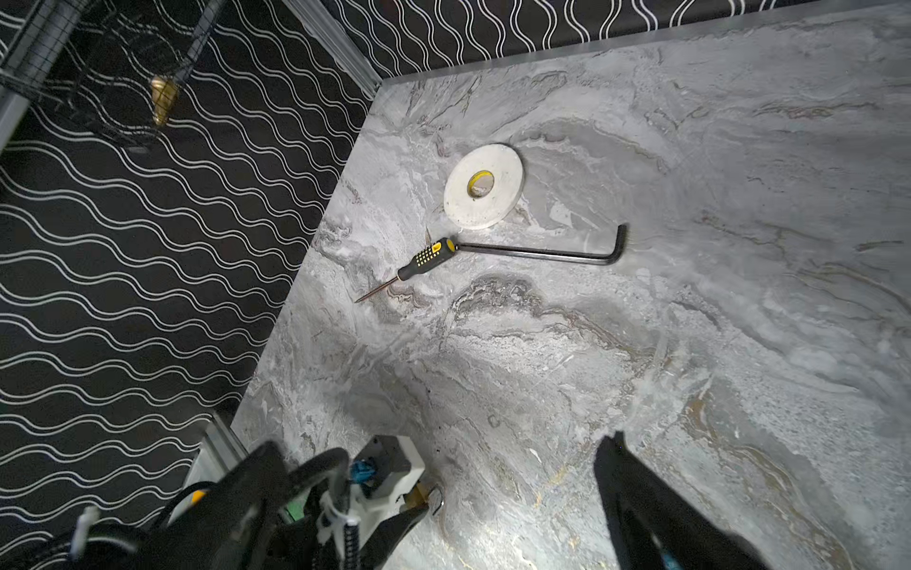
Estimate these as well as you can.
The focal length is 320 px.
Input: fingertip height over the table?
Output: about 26.0 cm
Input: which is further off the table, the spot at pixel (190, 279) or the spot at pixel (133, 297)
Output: the spot at pixel (133, 297)
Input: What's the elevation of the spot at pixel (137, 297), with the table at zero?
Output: about 19.1 cm
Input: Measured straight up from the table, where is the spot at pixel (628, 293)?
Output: about 0.0 cm
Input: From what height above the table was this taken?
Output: about 35.0 cm
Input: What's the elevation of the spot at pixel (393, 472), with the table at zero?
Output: about 14.0 cm
